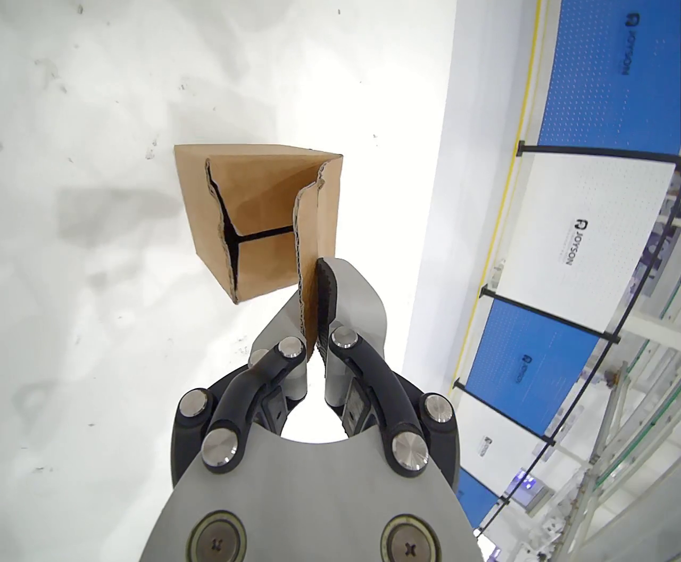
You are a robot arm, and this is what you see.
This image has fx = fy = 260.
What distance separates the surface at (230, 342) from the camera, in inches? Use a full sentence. The camera sees the surface at (230, 342) at a depth of 10.0 in.
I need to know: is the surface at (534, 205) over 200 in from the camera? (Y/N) N
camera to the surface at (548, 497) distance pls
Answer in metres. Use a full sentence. The surface at (548, 497) has a depth from the camera of 4.363 m.
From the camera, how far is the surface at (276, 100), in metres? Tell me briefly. The depth of the surface at (276, 100) is 0.203 m.
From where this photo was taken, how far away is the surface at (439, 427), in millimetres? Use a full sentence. The surface at (439, 427) has a depth from the camera of 66 mm.
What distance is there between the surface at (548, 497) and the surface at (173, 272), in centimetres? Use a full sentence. The direct distance between the surface at (548, 497) and the surface at (173, 272) works out to 755.3 cm.
